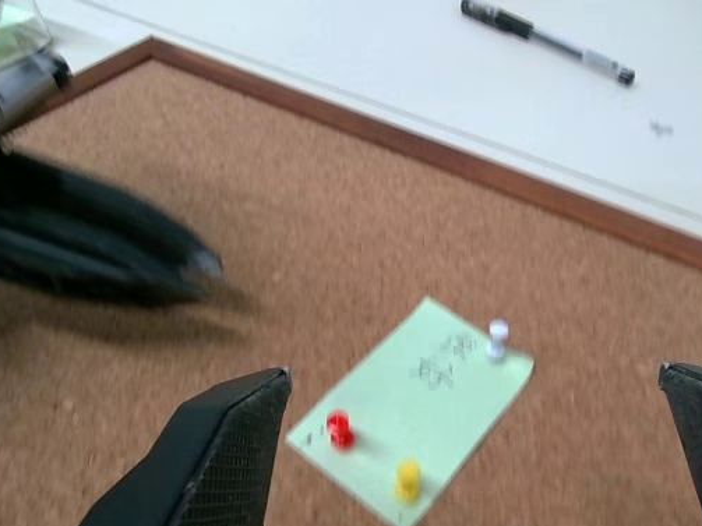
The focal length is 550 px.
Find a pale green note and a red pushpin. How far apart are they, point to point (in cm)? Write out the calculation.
Pale green note: pixel (426, 394), depth: about 18.6 cm
Red pushpin: pixel (337, 424), depth: about 16.9 cm
Gap across the image: about 2.9 cm
Depth gap = 18.6 - 16.9 = 1.7 cm
Straight-line distance = sqrt(gap across the image^2 + depth gap^2) = sqrt(2.9^2 + 1.7^2) = 3.4 cm
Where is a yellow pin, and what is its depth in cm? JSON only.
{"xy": [408, 470], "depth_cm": 15.6}
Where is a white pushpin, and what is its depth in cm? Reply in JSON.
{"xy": [498, 327], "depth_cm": 18.7}
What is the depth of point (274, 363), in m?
0.192
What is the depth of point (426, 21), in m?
0.389
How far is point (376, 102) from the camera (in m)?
0.326
